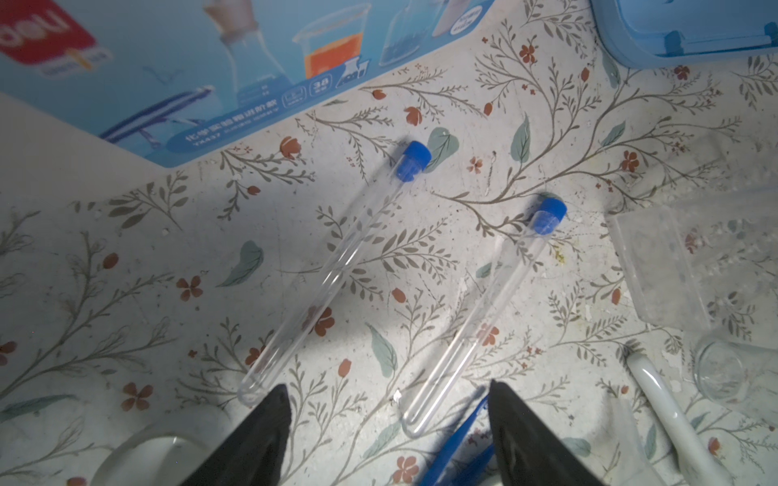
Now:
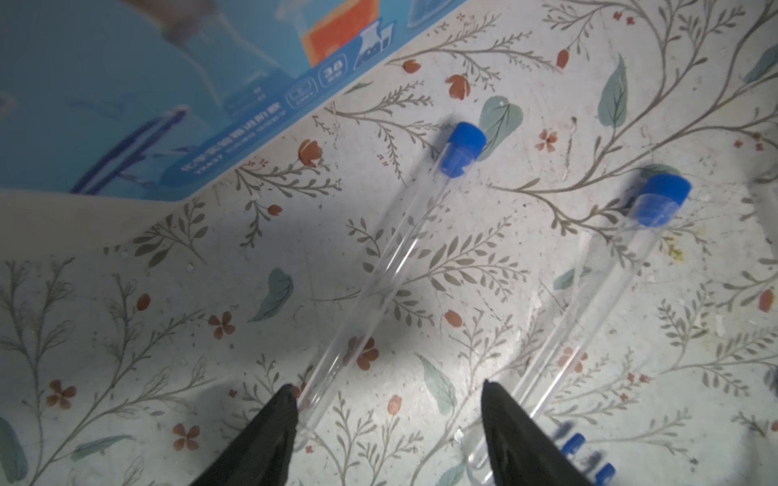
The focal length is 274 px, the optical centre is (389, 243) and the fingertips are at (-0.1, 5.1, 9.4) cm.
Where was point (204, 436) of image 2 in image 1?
[156, 396]
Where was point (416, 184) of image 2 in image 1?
[376, 184]
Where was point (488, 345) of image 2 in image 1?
[424, 319]
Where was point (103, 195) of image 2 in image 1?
[119, 145]
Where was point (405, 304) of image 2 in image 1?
[360, 281]
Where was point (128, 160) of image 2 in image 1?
[153, 120]
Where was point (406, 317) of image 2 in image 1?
[360, 292]
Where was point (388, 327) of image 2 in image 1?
[344, 299]
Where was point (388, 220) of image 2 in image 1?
[351, 210]
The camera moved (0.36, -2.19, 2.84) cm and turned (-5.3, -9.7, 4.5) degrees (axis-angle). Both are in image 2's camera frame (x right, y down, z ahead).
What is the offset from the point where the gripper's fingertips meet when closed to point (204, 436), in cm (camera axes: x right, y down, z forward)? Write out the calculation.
Match in image 1: (156, 396)
Lens distortion: small
Without the rotation = (156, 396) rotated by (5.3, 9.7, -4.5) degrees = (244, 363)
Disparity in y = 363 − 436 = -73 px
Pixels from centre = 363 − 243 = 120 px
Depth = (focal length × move down − pixels from centre × move ahead) / disparity = (274 × (-2.19) − 120 × 2.84) / (-73) = (-600.06 − 340.8) / (-73) = -940.86 / (-73) = 12.9 cm
Right of the camera ≈ -8.8 cm
Down from the camera ≈ 8.6 cm
From the fingertips = (right, down, depth) − fingertips = (-8.8, 8.6, 12.9) − (-0.1, 5.1, 9.4) = (-8.7, 3.5, 3.5) cm
Between the fingers? no
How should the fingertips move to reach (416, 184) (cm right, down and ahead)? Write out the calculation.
Match in image 1: (376, 184)
Lens distortion: small
Without the rotation = (376, 184) rotated by (5.3, 9.7, -4.5) degrees = (417, 156)
Disparity in y = 156 − 184 = -28 px
Pixels from centre = 156 − 243 = -87 px
Depth = (focal length × move down − pixels from centre × move ahead) / disparity = (274 × (-2.19) − (-87) × 2.84) / (-28) = (-600.06 − (-247.08)) / (-28) = -352.98 / (-28) = 12.6 cm
Right of the camera ≈ 1.3 cm
Down from the camera ≈ -2.5 cm
From the fingertips = (right, down, depth) − fingertips = (1.3, -2.5, 12.6) − (-0.1, 5.1, 9.4) = (1.4, -7.6, 3.2) cm
Between the fingers? no
